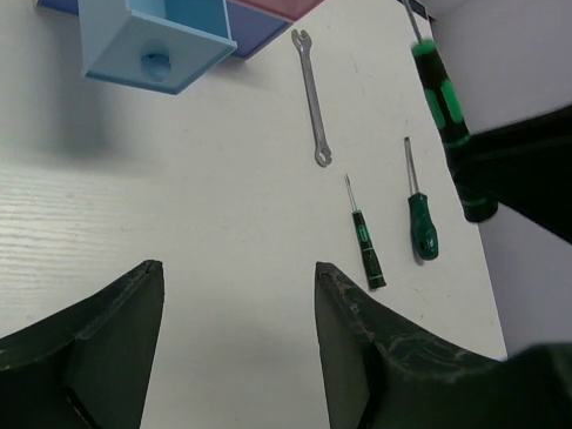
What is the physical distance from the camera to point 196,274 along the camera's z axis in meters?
0.408

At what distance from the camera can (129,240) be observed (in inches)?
14.69

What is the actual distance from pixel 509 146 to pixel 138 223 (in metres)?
0.281

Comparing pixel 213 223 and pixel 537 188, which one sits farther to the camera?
pixel 213 223

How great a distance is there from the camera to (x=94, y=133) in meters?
0.376

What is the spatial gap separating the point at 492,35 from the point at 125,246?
82.1cm

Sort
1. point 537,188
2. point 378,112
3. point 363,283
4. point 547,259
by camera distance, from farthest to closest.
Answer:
1. point 547,259
2. point 378,112
3. point 363,283
4. point 537,188

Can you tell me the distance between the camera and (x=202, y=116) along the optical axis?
0.461 m

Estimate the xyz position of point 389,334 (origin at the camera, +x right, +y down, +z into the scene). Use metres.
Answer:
(0.019, 0.022, 0.088)

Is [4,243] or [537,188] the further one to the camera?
[4,243]

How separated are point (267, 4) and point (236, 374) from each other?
0.340m

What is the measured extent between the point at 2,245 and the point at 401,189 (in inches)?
20.58

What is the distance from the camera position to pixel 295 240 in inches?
19.89

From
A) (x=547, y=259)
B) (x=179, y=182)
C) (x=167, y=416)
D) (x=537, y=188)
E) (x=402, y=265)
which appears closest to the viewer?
(x=537, y=188)

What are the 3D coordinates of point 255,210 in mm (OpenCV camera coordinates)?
(-32, -4, 476)

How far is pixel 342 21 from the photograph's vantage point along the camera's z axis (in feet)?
2.281

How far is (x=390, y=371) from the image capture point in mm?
65

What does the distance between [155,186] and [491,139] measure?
0.906ft

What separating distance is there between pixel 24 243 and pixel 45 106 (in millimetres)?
113

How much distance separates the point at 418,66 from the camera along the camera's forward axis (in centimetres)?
21.2

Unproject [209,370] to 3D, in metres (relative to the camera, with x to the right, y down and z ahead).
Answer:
(-0.066, 0.135, 0.392)

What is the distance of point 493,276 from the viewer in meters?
0.849

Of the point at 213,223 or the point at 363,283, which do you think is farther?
the point at 363,283
